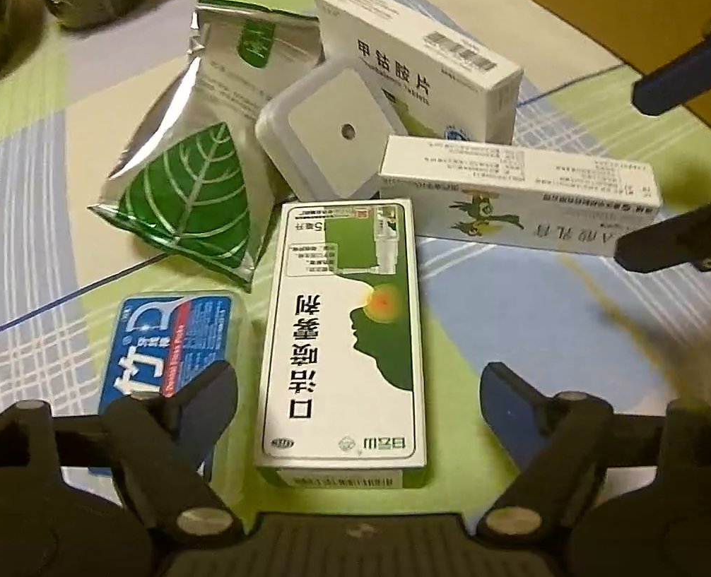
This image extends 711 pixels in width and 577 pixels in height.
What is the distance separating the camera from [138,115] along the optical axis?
12.08 inches

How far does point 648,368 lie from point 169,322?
194 mm

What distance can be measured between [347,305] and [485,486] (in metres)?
0.085

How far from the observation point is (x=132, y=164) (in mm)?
223

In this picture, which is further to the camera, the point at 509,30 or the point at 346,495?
the point at 509,30

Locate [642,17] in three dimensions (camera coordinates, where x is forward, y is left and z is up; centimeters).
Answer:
(27.4, -18.8, 17.4)

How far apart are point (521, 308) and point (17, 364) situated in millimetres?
239

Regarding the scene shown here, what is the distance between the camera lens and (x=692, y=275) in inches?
8.60

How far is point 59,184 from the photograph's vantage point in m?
0.279

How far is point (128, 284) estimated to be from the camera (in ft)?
0.779

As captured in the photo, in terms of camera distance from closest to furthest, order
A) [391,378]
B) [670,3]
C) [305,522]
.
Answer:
[305,522] < [391,378] < [670,3]

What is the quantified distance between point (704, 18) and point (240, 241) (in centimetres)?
29.2

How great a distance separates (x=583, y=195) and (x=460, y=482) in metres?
0.124

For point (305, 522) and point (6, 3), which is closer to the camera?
point (305, 522)

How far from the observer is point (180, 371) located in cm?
17.6

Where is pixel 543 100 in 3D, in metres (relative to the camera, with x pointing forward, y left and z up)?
(0.291, -0.114, 0.113)

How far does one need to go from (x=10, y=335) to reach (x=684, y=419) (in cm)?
27.7

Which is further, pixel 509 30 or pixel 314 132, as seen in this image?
pixel 509 30

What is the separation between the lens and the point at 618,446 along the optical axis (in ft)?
0.272

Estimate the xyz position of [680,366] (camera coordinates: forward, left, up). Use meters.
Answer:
(0.195, -0.140, -0.036)

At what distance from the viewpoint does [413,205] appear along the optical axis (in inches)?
8.97

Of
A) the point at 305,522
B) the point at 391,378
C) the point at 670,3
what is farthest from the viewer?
the point at 670,3

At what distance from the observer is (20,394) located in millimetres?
210
